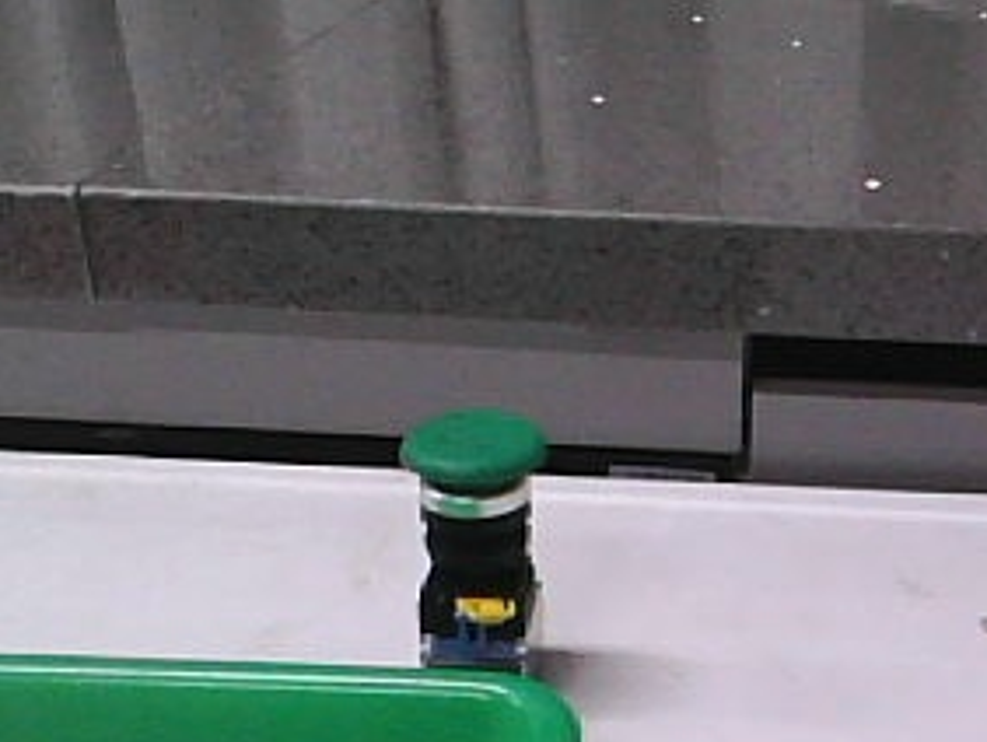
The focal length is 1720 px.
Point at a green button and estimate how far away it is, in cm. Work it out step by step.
Pixel: (481, 453)
Endpoints: (404, 453), (544, 453)
Span in the image = 544 - 404 = 140 px
Physical span: about 3.6 cm
Distance = focal length * physical span / span in the image = 1720 * 3.6 / 140 = 44.2 cm
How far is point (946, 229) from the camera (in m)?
0.558
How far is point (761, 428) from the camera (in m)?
0.612
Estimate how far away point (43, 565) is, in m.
0.548
